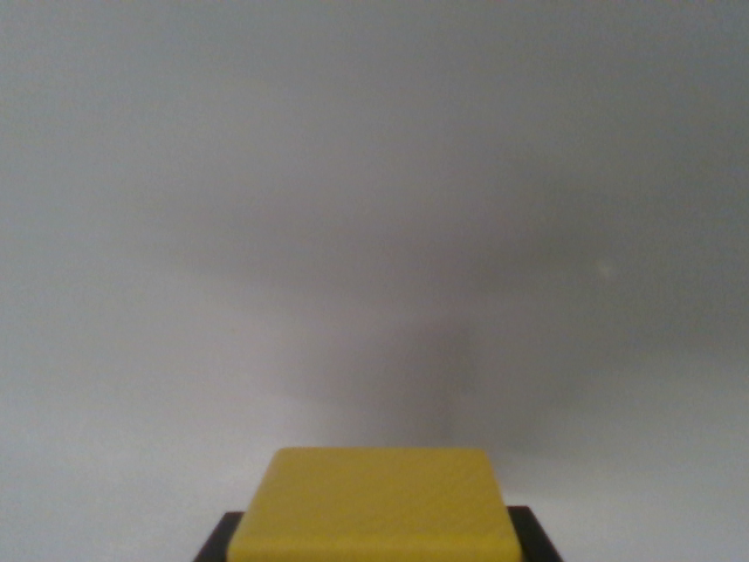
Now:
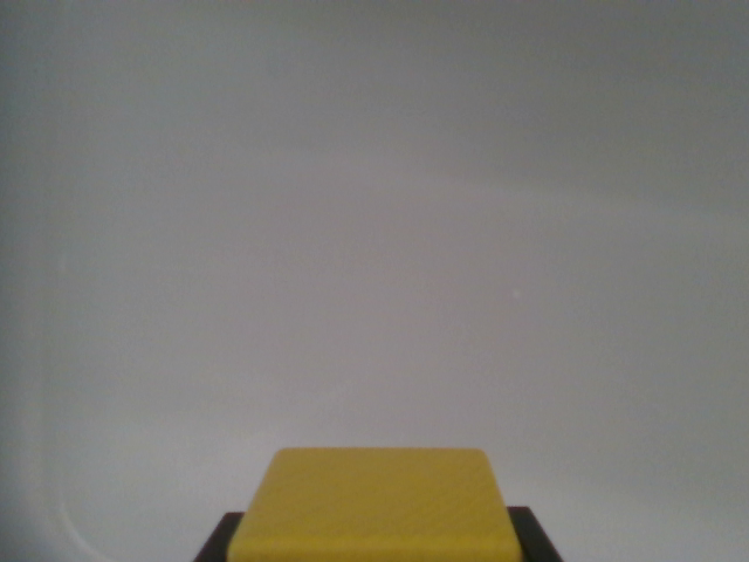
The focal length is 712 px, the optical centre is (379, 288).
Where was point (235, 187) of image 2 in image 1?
[44, 56]
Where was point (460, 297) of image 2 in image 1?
[491, 275]
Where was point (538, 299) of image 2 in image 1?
[649, 277]
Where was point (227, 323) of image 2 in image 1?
[35, 326]
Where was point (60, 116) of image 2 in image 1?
out of view
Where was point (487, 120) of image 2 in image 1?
out of view
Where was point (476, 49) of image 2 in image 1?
out of view
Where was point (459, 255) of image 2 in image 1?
[489, 191]
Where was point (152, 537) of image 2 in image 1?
out of view
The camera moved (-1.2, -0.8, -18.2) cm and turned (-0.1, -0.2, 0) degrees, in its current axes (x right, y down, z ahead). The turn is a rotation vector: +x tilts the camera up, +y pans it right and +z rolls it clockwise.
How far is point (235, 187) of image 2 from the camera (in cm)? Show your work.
Same point in image 1: (44, 56)
Lens distortion: small
With the camera's turn undone = (44, 56) rotated by (0.1, 0.2, 0) degrees = (47, 55)
Parallax in x = 47 - 235 = -188 px
Pixels from centre = 47 - 379 = -332 px
Depth = (focal length * move right - pixels from centre * move ahead) / parallax = (712 * (-1.2) - (-332) * (-18.2)) / (-188) = (-854.4 - 6042.4) / (-188) = -6896.8 / (-188) = 36.7 cm
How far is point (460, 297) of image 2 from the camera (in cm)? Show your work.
Same point in image 1: (491, 275)
Lens distortion: small
With the camera's turn undone = (491, 275) rotated by (0.1, 0.2, 0) degrees = (494, 274)
Parallax in x = 494 - 460 = 34 px
Pixels from centre = 494 - 379 = 115 px
Depth = (focal length * move right - pixels from centre * move ahead) / parallax = (712 * (-1.2) - 115 * (-18.2)) / 34 = (-854.4 - (-2093)) / 34 = 1238.6 / 34 = 36.4 cm
